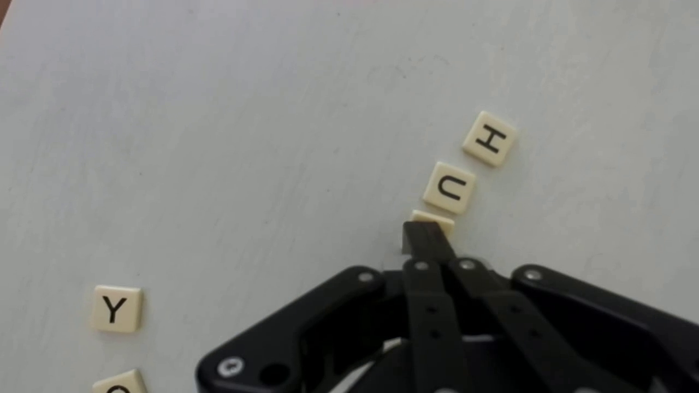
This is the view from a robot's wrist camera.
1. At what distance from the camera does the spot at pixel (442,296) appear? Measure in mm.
roughly 103 mm
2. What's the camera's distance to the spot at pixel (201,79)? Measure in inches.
roughly 6.8 in
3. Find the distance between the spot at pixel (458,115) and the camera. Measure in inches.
roughly 7.1 in
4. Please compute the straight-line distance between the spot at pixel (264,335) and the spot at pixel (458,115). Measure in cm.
roughly 13.0 cm
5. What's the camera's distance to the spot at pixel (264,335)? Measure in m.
roughly 0.095 m
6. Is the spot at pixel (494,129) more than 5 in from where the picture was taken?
yes
